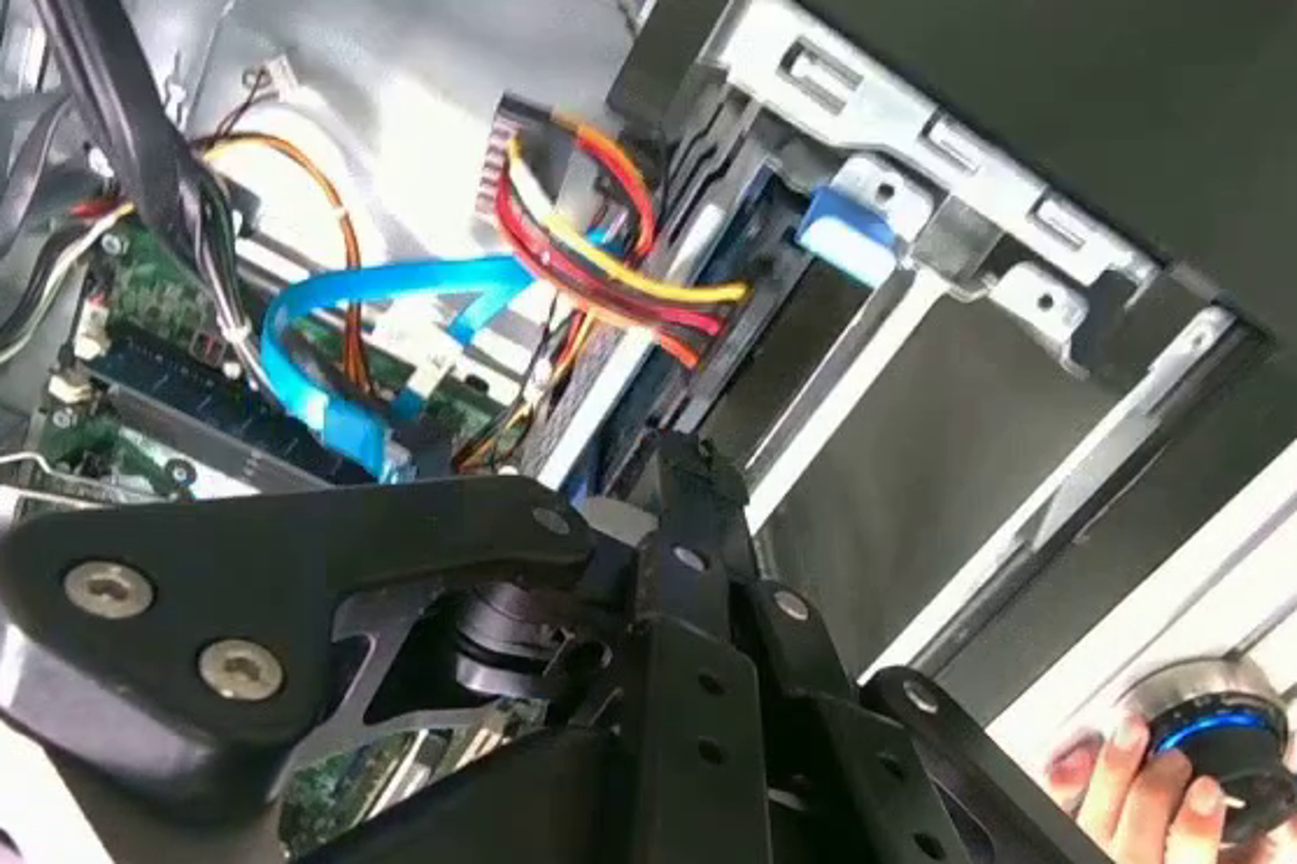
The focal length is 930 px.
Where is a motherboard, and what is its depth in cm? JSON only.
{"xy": [159, 294], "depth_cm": 30.9}
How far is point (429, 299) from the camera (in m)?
0.291
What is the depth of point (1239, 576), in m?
0.379
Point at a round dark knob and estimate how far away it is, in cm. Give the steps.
Pixel: (1218, 748)
Endpoints: (1178, 662), (1269, 829)
Size in the image = sqrt((1269 - 1178)^2 + (829 - 662)^2) = 190 px
Physical size: about 7.6 cm
Distance = focal length * physical size / size in the image = 930 * 7.6 / 190 = 37.2 cm
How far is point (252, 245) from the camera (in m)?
0.307
